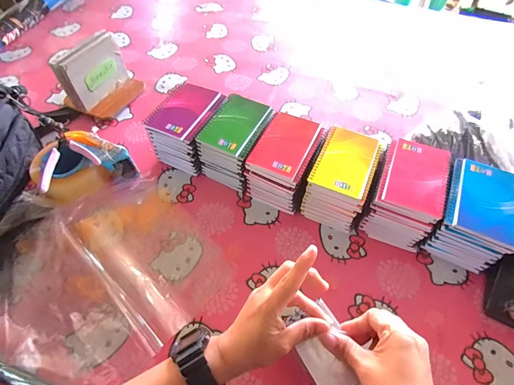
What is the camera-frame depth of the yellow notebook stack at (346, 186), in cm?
52.7
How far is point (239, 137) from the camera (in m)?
0.523
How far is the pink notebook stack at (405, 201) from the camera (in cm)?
50.6
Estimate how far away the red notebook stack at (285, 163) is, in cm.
54.6
